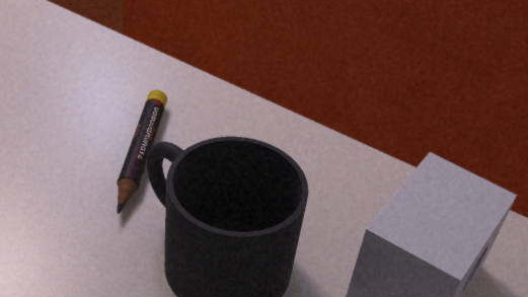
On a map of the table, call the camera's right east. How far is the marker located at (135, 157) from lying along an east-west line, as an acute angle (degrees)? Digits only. 83
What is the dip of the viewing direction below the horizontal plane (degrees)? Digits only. 41
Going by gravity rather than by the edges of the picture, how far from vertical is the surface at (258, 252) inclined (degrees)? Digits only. 0
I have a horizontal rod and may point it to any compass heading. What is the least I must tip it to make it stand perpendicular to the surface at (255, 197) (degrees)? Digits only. 0
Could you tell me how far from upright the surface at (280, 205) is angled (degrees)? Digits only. 0
